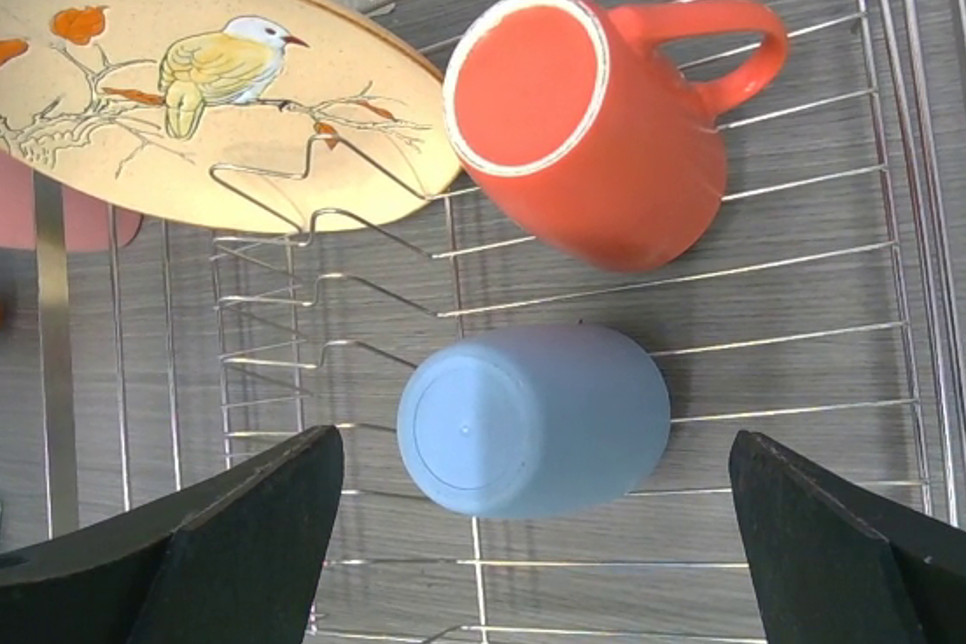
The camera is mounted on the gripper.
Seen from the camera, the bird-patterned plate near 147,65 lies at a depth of 26 centimetres.
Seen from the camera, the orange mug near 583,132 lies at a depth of 19 centimetres.
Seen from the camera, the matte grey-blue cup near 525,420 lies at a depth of 20 centimetres.
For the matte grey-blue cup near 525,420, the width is 6 centimetres.
